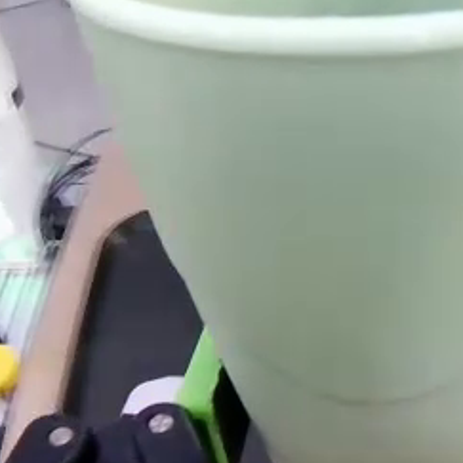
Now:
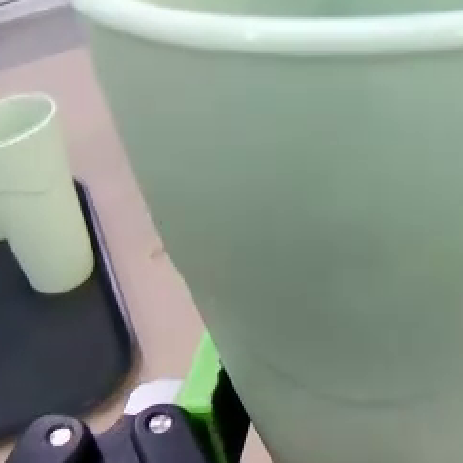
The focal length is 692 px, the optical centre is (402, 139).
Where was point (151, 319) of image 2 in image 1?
hidden
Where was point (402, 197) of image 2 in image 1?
moved
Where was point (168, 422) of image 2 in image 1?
on the gripper
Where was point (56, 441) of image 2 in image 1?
on the gripper
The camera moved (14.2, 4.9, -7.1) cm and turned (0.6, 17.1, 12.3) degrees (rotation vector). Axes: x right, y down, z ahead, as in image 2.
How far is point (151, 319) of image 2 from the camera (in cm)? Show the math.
Match in image 1: hidden, so can't triangulate
Depth: about 52.4 cm
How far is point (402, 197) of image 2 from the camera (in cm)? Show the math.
Match in image 1: it moved, so can't triangulate
Depth: about 6.3 cm
